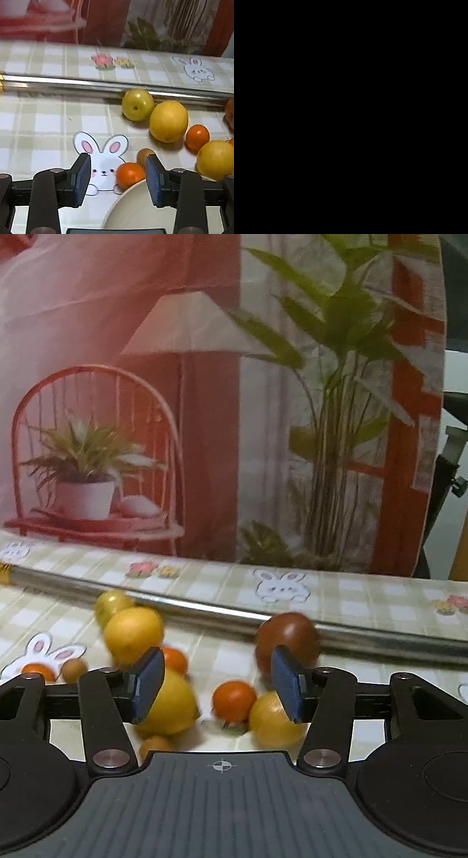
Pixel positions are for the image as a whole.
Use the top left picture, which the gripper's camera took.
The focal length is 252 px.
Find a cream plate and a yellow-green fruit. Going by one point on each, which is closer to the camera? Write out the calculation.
Cream plate: at (138, 208), depth ≈ 26.2 cm
Yellow-green fruit: at (138, 104), depth ≈ 34.8 cm
Depths: 26.2 < 34.8
Answer: cream plate
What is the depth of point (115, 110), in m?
0.38
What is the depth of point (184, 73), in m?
0.50
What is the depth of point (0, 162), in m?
0.28
